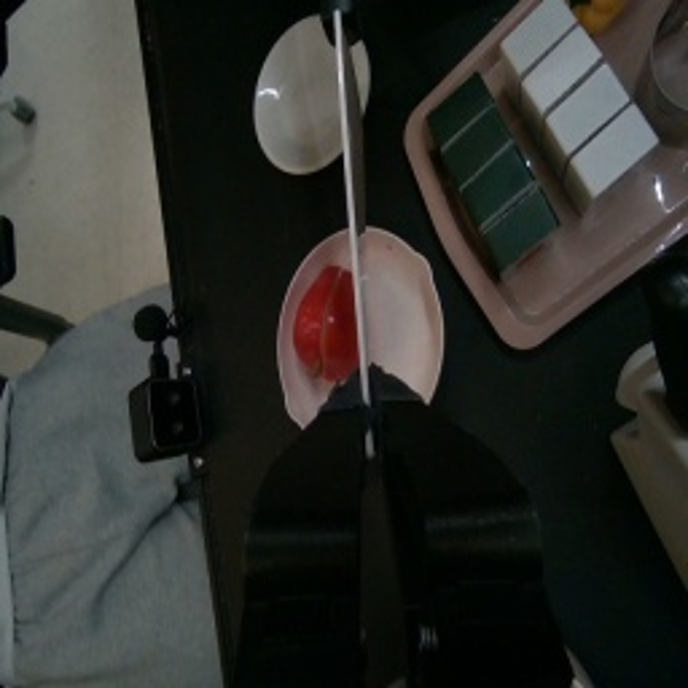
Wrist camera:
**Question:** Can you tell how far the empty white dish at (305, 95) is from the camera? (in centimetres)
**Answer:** 34.8 centimetres

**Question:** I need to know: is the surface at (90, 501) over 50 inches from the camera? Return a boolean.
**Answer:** False

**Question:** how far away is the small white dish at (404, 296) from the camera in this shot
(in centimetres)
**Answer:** 30.0 centimetres

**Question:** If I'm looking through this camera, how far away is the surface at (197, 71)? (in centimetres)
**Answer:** 40.2 centimetres

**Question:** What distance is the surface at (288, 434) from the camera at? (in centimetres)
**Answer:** 32.3 centimetres

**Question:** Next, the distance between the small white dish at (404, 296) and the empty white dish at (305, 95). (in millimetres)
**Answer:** 157 millimetres

